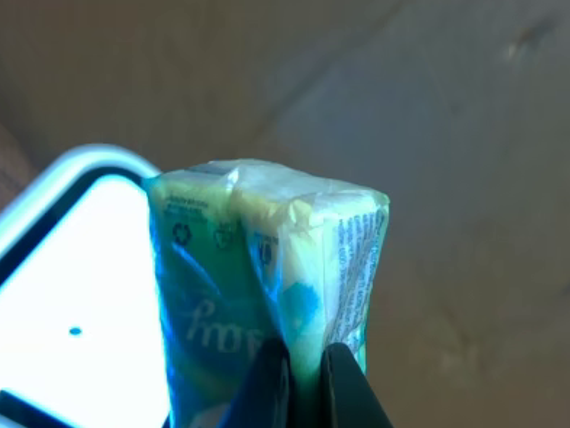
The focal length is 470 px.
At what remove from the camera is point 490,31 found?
18.5 cm

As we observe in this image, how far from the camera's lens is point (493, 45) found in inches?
7.33

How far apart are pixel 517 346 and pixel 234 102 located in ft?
0.59

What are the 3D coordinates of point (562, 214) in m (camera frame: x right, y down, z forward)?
(0.120, 0.000, 0.194)

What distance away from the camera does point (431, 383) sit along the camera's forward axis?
23.6cm

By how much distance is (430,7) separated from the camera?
0.19m

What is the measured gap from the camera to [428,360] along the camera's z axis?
233 millimetres

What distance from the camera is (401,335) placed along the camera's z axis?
234 mm

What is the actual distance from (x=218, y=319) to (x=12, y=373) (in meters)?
0.07

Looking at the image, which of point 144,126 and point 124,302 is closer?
point 124,302

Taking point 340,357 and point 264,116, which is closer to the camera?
point 340,357

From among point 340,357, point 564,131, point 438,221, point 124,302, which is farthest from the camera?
point 438,221

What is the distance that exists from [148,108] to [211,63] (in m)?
0.04

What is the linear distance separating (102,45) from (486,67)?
19.3 centimetres

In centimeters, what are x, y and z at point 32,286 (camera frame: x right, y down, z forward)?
(-7.1, 2.0, 13.9)

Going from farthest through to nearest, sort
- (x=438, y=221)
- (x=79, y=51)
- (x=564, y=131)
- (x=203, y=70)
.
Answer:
(x=79, y=51) → (x=203, y=70) → (x=438, y=221) → (x=564, y=131)

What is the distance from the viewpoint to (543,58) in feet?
0.59

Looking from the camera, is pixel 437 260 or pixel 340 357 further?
pixel 437 260

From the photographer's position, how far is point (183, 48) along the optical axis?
0.23 m

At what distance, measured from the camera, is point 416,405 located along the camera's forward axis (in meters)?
0.24

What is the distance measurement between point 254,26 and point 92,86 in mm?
99

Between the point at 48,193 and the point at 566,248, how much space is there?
20.3 centimetres

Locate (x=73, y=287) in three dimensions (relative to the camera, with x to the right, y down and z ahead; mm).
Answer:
(-62, 22, 144)
